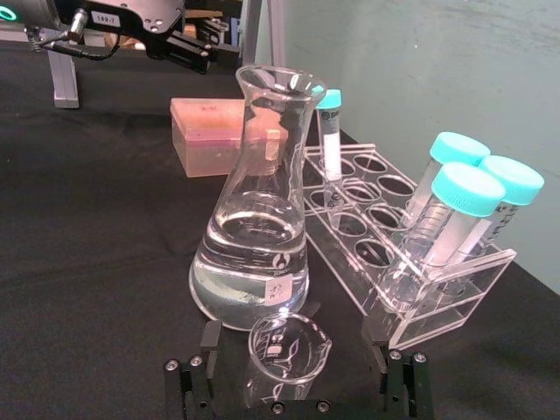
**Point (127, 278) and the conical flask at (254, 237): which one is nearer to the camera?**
conical flask at (254, 237)

